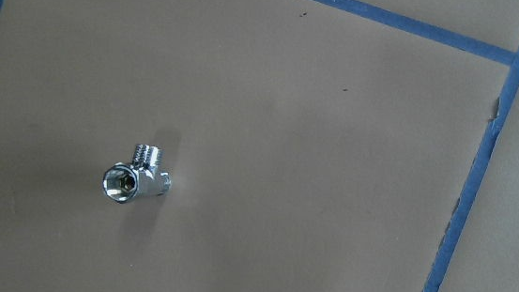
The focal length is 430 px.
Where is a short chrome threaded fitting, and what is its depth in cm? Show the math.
Pixel: (141, 178)
Opposite edges: (103, 180), (160, 167)
Size in the image = sqrt((160 - 103)**2 + (180 - 167)**2) = 58 px
Actual size ~ 3.9 cm
Distance from the camera = focal length * actual size / size in the image = 430 * 3.9 / 58 = 28.9 cm
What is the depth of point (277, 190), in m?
0.326
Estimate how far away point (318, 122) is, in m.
0.324
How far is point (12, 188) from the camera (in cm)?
34.9
